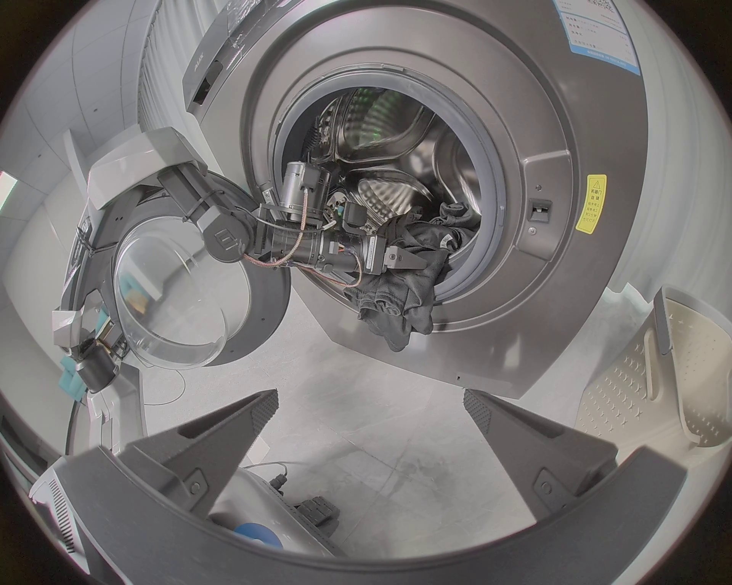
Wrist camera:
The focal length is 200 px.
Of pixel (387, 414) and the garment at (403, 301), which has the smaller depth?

the garment at (403, 301)

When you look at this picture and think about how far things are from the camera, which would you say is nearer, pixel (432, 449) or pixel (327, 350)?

pixel (432, 449)

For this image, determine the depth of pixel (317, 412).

52.8 centimetres

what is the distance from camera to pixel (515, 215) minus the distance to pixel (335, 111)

-23.6 centimetres

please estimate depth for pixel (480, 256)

20.0 centimetres

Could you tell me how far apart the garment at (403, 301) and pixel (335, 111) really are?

49.9 centimetres

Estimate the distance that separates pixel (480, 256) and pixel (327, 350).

60.9 centimetres

